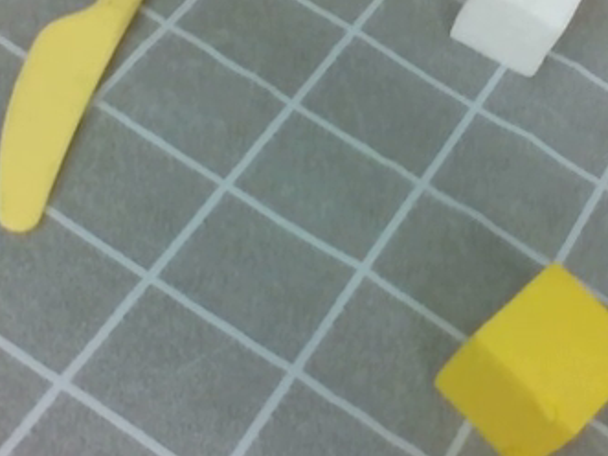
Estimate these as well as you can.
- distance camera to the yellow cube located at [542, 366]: 28.0 centimetres
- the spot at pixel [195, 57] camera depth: 35.0 centimetres
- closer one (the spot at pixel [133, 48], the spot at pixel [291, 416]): The spot at pixel [291, 416]
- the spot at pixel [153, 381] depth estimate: 29.3 centimetres
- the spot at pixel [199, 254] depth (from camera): 31.4 centimetres
